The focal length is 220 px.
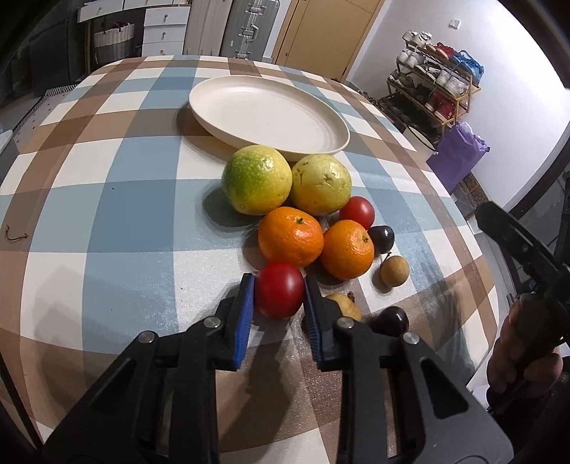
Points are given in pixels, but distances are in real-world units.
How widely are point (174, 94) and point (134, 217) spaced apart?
0.212 metres

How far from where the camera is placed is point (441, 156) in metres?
1.108

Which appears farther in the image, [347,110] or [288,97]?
[347,110]

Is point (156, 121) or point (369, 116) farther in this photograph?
point (369, 116)

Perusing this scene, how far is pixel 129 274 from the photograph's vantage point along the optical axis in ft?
0.358

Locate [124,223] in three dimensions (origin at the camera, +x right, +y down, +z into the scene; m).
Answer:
(-0.108, 0.000, 0.126)

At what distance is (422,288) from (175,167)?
0.834 ft

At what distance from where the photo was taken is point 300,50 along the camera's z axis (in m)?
1.907

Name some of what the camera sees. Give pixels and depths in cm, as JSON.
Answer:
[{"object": "red round tomato", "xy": [280, 289], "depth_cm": 10.8}, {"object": "cream oval plate", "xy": [267, 114], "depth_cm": 25.7}]

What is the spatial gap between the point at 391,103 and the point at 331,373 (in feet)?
6.717

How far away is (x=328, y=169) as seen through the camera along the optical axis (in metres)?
0.150

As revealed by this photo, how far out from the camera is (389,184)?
0.852ft

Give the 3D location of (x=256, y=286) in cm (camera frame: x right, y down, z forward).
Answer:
(-1.2, 3.3, 11.3)

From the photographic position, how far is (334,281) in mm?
152

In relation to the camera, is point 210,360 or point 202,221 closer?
point 210,360

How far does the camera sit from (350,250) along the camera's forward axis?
0.132 meters

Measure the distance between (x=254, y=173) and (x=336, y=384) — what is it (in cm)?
14.3

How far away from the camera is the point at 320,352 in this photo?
0.218 ft
